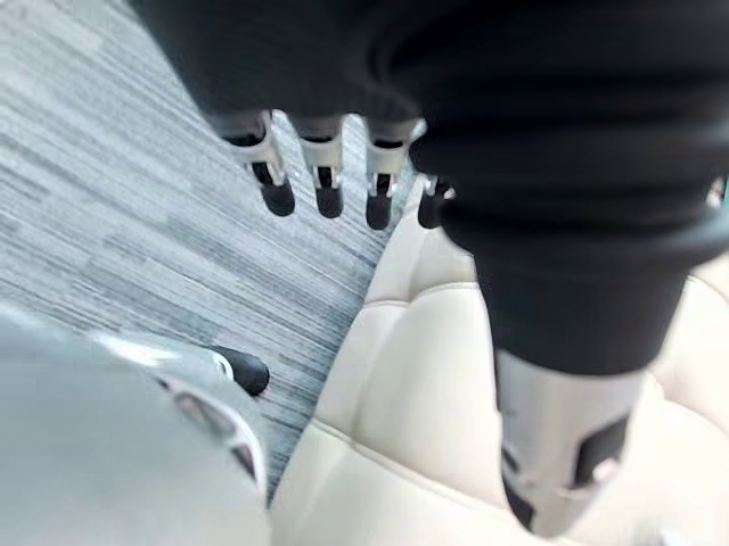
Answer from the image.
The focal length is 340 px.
Query: Would you say the spot at pixel (210, 229) is behind the spot at pixel (186, 473), depth-wise, from the camera's view?
1) No
2) Yes
Result: 2
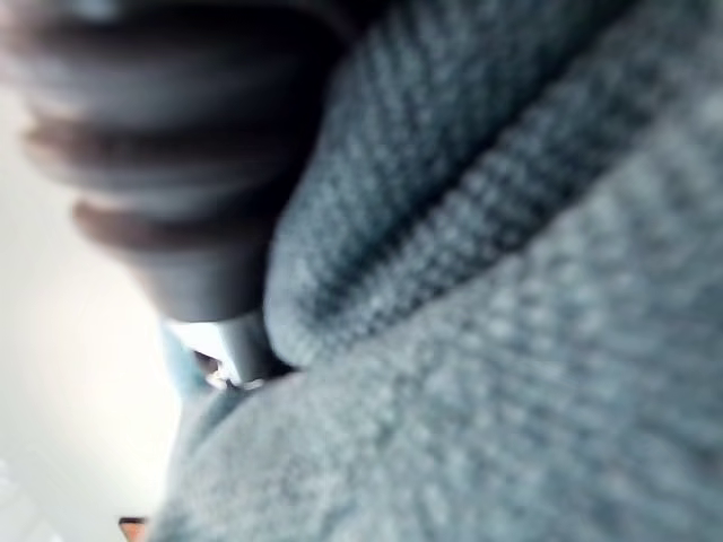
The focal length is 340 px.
Query: Would you say the spot at pixel (659, 43) is behind the spot at pixel (390, 201), depth-wise, from the camera's view?
1) No
2) Yes
Result: 1
